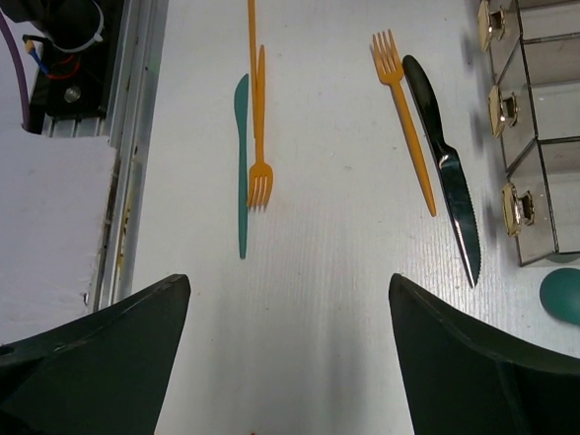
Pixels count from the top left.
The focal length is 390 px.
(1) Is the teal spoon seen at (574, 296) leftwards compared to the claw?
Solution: No
